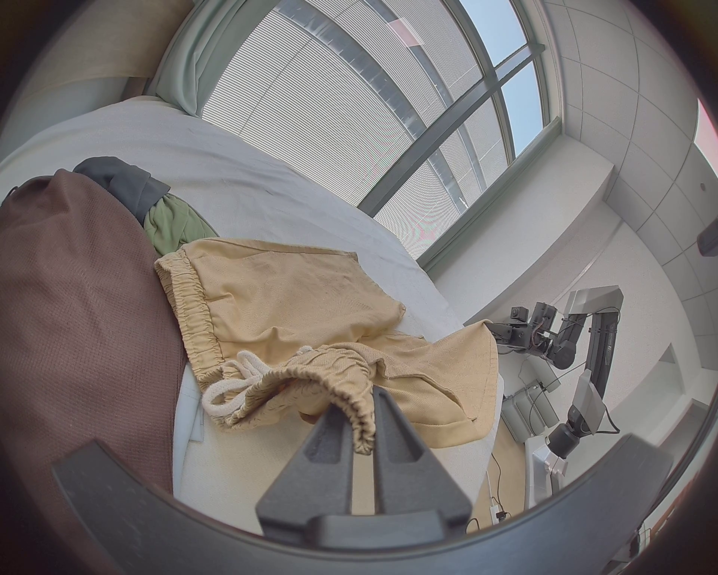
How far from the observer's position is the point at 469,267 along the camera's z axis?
1.93 metres

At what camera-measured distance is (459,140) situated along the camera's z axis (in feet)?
4.11

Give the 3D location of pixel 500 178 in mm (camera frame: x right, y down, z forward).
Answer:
(1512, -1179, 1596)

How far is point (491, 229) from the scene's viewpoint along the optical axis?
1796 millimetres

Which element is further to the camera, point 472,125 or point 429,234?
point 429,234

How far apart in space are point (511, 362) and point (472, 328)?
2.60 meters

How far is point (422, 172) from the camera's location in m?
1.38

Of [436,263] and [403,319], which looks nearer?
[403,319]

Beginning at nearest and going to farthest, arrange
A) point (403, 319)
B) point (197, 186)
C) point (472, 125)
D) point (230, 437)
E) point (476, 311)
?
point (230, 437) < point (197, 186) < point (403, 319) < point (472, 125) < point (476, 311)

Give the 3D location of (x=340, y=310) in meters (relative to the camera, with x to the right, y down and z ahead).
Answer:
(-0.030, 0.035, 0.313)

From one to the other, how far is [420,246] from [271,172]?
5.750 ft

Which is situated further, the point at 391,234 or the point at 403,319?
the point at 391,234

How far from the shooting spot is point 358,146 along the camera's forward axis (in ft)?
3.70

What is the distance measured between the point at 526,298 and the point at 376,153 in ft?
7.85

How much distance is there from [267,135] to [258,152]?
0.878 ft

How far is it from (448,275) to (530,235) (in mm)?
1000

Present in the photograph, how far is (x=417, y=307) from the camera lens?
2.225 feet

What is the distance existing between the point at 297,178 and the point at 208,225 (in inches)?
30.43

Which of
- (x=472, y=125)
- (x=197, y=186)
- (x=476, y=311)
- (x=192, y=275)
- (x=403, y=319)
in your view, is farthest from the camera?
(x=476, y=311)

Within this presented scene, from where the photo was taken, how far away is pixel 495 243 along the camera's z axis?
176.6cm

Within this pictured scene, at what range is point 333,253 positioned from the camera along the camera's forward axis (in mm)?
483

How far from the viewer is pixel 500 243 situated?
68.22 inches

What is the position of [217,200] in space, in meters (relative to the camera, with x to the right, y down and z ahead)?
(-0.268, -0.167, 0.295)
